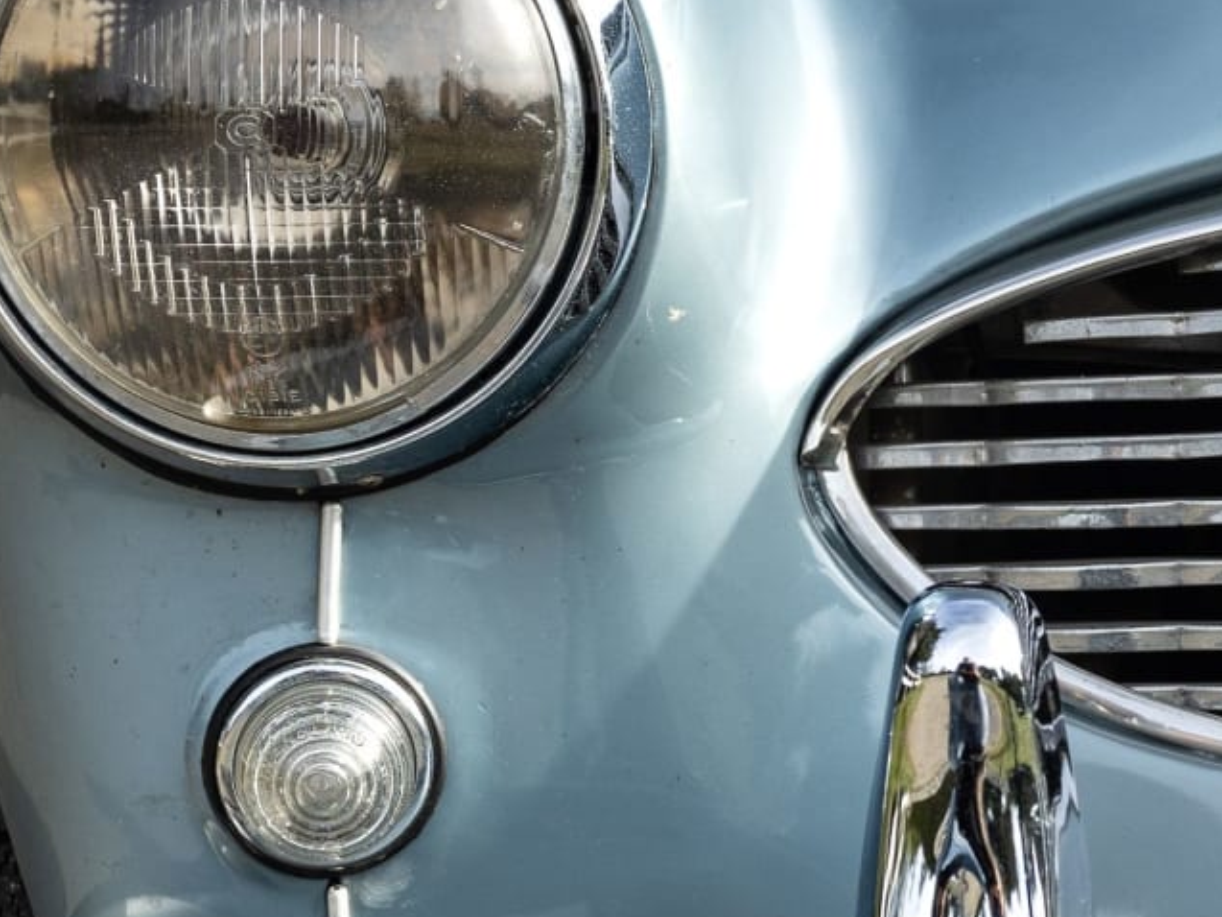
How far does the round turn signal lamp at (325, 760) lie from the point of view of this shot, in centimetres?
93.6 centimetres.
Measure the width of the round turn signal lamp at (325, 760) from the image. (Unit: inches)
2.6 inches.
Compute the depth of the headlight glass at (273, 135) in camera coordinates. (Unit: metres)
0.925 metres.
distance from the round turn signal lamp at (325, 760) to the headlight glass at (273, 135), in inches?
7.0 inches.
